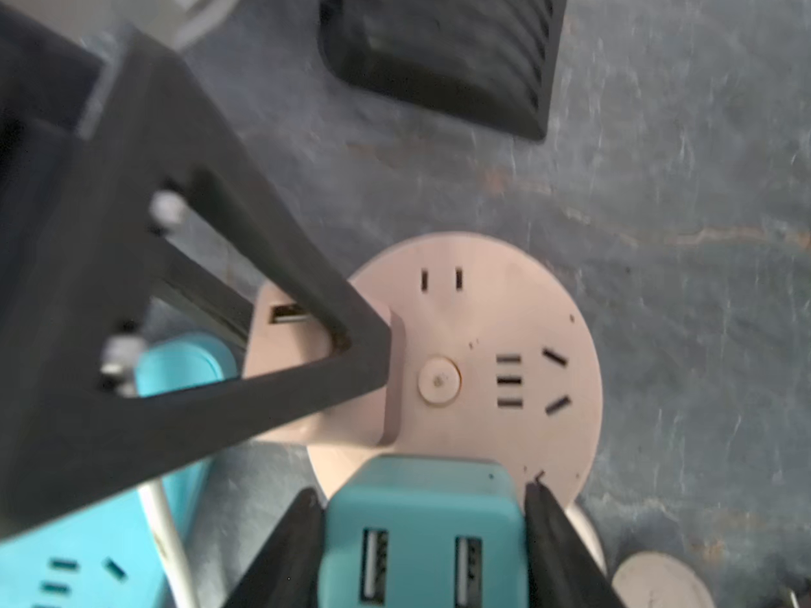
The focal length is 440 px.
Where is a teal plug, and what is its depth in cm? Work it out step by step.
Position in the image: (424, 548)
Opposite edges: (325, 545), (526, 562)
Apparent size = √((526 − 325)² + (562 − 545)²) = 202 px
True size ≈ 3.6 cm
Depth = focal length × true size / apparent size = 440 × 3.6 / 202 = 7.8 cm
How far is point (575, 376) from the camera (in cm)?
13.0
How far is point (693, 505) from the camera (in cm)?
19.8
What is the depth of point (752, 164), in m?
0.226
